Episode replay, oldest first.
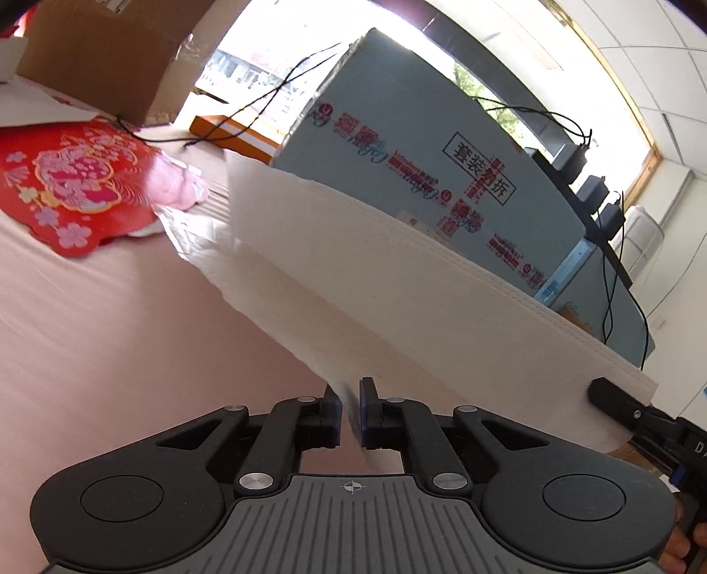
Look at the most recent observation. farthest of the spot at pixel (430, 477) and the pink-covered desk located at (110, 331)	pink-covered desk located at (110, 331)
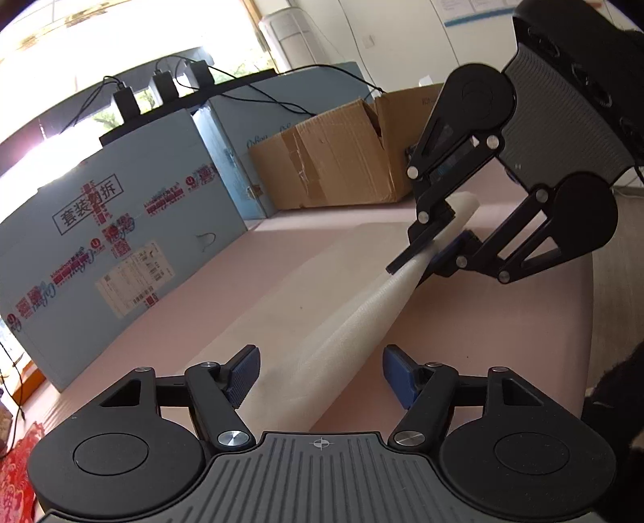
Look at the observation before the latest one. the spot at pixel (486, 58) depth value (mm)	2689
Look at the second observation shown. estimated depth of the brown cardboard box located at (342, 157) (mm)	378
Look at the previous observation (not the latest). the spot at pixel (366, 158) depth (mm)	387
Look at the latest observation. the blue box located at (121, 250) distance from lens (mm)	403
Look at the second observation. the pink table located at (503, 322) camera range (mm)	155
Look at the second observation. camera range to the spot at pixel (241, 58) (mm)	3034
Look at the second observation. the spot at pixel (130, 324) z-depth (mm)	416
